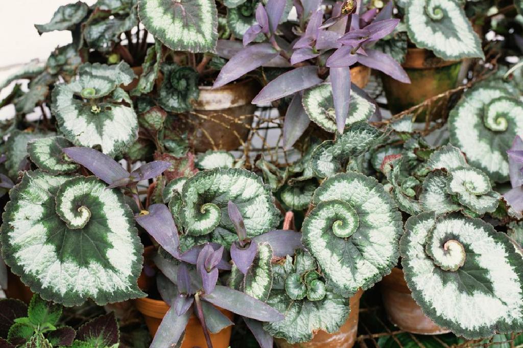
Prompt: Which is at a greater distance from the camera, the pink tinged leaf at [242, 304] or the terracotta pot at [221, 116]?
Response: The terracotta pot.

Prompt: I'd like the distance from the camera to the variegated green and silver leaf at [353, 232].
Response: 0.921 meters.

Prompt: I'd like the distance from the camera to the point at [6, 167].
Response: 1.105 meters.

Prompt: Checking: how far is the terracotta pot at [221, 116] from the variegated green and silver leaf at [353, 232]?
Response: 0.325 meters.

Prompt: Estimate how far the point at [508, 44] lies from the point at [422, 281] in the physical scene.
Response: 0.612 meters.

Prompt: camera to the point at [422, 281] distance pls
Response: 0.927 meters.

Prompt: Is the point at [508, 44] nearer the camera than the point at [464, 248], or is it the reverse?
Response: The point at [464, 248].

